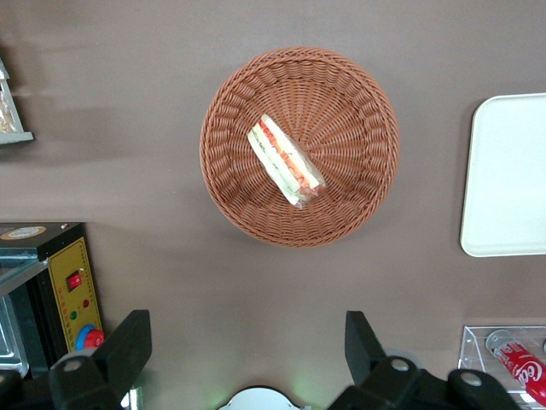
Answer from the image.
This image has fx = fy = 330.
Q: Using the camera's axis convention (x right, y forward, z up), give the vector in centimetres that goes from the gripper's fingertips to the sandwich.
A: (2.7, 28.5, 11.8)
